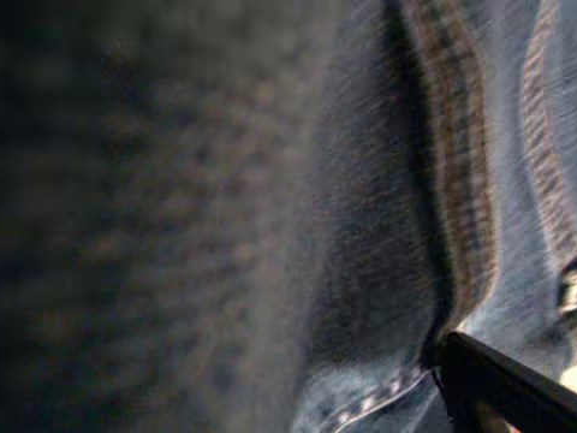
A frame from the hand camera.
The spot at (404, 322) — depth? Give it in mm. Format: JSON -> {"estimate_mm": 135}
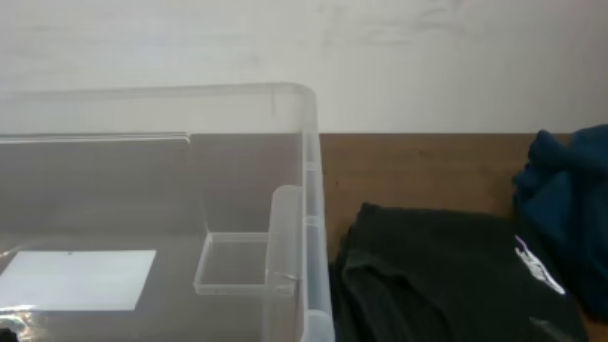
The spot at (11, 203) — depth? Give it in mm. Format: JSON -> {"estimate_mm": 408}
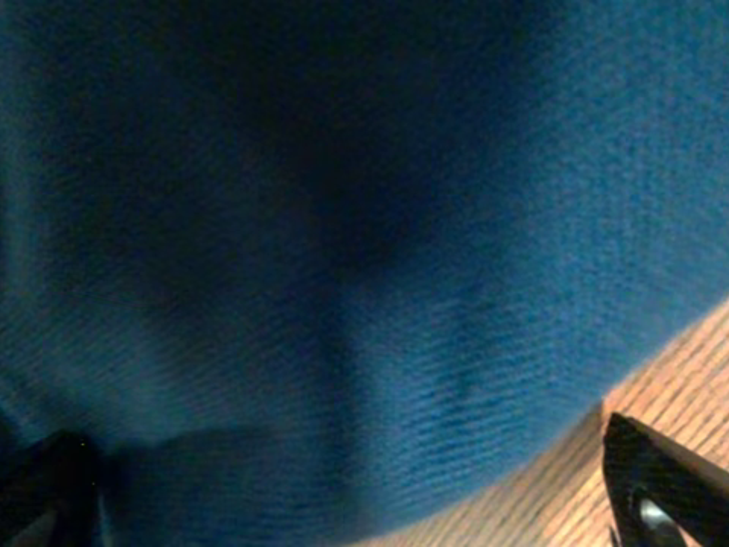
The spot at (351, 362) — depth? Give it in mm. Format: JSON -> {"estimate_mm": 74}
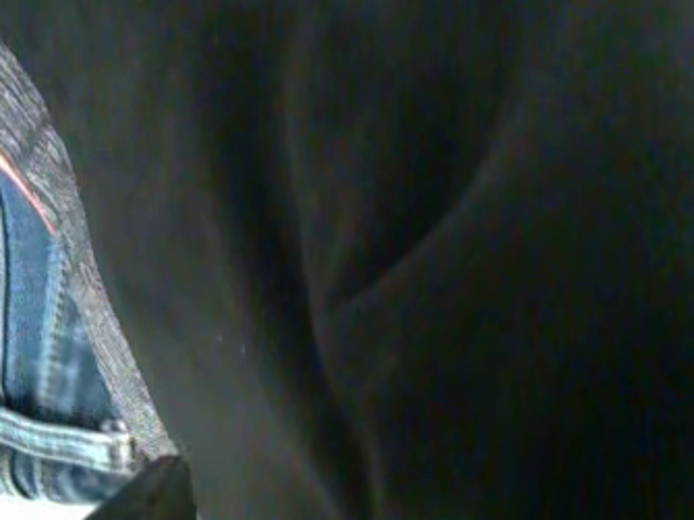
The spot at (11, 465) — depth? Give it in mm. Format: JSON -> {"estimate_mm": 211}
